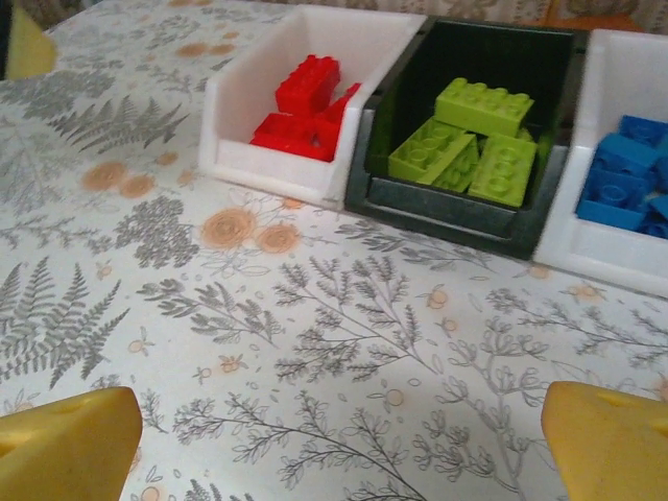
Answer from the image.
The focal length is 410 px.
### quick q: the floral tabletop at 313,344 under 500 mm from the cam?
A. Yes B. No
A

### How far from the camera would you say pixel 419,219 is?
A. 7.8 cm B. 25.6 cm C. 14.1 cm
B

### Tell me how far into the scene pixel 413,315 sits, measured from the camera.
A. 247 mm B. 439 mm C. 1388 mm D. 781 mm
A

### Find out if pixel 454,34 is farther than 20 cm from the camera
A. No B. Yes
B

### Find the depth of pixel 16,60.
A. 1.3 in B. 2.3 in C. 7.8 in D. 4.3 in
C

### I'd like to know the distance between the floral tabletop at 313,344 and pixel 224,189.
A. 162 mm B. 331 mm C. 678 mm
A

